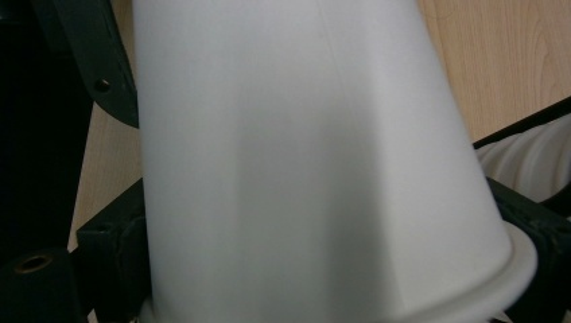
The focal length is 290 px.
The real-world distance between point [128, 290] and point [116, 167] is approximately 144 millimetres.
The nearer to the camera, of point [128, 290] and point [42, 222], is point [128, 290].
As the crow flies, point [42, 222] to point [218, 271] is 176 millimetres.
Looking through the camera, point [256, 26] is about 50 millimetres away.
